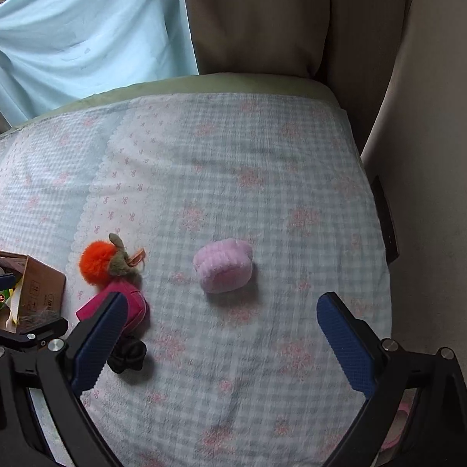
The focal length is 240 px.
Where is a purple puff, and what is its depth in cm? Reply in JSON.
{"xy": [223, 265], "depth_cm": 27.6}
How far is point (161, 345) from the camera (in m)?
0.29
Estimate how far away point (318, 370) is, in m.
0.25
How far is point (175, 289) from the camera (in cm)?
32.8
